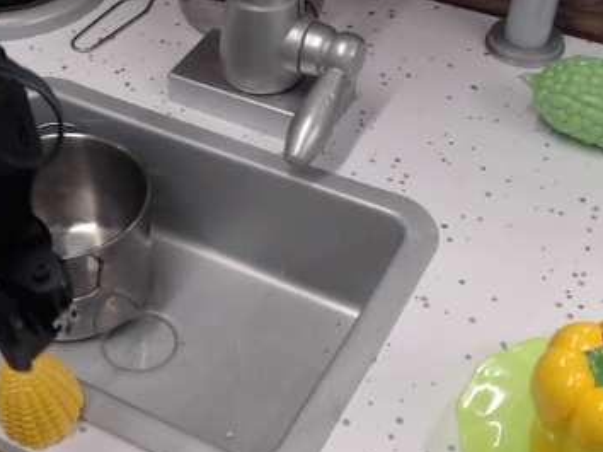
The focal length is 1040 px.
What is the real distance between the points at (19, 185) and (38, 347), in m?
0.07
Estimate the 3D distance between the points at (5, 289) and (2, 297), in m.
0.003
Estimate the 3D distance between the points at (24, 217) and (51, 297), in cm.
2.7
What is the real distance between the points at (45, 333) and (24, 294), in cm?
4.4
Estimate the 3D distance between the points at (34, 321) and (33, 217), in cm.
3.6
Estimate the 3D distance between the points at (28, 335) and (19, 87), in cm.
8.1
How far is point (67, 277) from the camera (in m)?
0.34
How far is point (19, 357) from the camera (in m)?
0.35
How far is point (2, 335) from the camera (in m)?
0.34
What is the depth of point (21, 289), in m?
0.32
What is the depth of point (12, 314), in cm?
32.6
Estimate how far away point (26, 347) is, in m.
0.34
